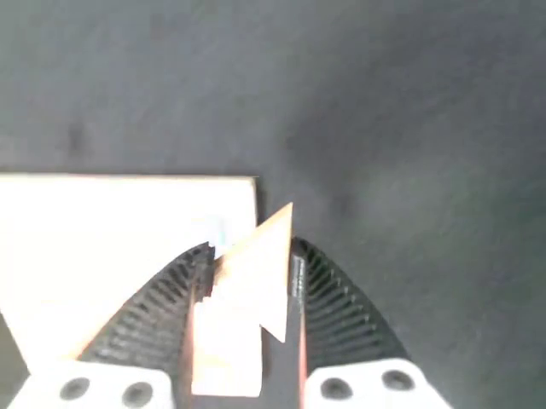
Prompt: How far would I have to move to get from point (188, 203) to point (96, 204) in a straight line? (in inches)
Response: 1.5 inches or so.

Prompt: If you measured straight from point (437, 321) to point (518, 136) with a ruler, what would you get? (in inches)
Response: The distance is about 3.7 inches.

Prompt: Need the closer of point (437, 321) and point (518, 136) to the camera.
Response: Going with point (518, 136).

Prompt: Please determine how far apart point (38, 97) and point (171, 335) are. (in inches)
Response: Looks like 4.5 inches.

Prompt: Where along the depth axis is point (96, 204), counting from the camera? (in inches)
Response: It's about 6.4 inches away.

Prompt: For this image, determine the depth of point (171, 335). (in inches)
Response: About 3.4 inches from the camera.

